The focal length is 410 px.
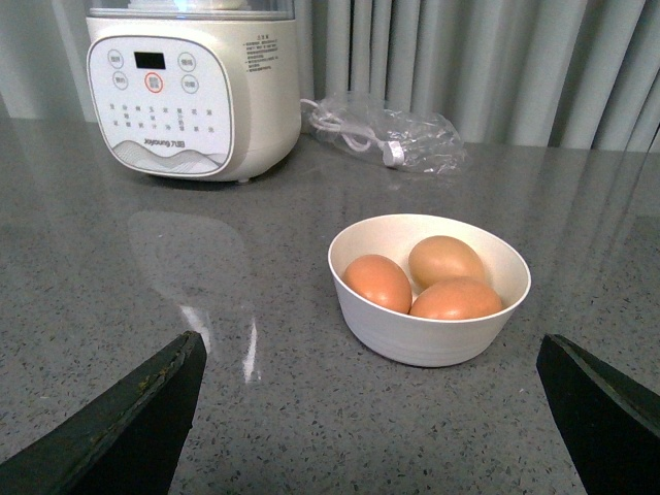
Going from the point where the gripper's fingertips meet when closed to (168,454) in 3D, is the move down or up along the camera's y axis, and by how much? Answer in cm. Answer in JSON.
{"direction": "down", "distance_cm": 1.9}

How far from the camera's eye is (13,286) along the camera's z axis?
0.974 feet

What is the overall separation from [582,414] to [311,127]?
24.05 inches

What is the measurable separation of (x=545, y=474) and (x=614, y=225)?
12.44 inches

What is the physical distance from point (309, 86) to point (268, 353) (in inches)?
20.15

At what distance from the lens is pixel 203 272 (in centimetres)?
31.6

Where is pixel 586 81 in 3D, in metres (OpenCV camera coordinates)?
(0.378, -0.253, 0.601)

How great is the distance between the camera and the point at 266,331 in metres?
0.259

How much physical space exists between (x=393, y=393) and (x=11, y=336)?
0.767ft

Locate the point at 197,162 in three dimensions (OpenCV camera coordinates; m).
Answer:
(-0.136, -0.093, 0.420)

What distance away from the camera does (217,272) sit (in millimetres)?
317

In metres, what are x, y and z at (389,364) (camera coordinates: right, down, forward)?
(0.034, 0.065, 0.237)

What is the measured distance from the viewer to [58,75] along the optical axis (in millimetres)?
691

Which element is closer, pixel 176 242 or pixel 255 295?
pixel 255 295

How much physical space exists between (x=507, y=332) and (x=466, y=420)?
0.080 meters

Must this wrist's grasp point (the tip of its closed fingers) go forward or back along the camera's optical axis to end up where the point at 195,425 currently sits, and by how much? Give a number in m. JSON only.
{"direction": "forward", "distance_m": 0.100}

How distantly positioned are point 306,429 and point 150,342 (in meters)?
0.114

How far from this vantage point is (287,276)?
0.312 m

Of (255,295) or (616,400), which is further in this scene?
(255,295)

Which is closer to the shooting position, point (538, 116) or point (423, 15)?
point (423, 15)

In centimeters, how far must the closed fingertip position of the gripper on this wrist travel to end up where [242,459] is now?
12.2

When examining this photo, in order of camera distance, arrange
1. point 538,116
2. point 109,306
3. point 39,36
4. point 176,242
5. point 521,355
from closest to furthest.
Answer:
1. point 521,355
2. point 109,306
3. point 176,242
4. point 538,116
5. point 39,36

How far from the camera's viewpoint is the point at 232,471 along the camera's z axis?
0.181 metres

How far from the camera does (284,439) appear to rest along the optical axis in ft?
0.640

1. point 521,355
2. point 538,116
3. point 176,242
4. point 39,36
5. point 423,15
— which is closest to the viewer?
point 521,355

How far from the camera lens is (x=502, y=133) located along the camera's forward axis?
65.9 cm

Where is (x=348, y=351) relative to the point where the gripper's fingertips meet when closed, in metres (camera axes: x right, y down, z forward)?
(0.003, 0.036, 0.146)
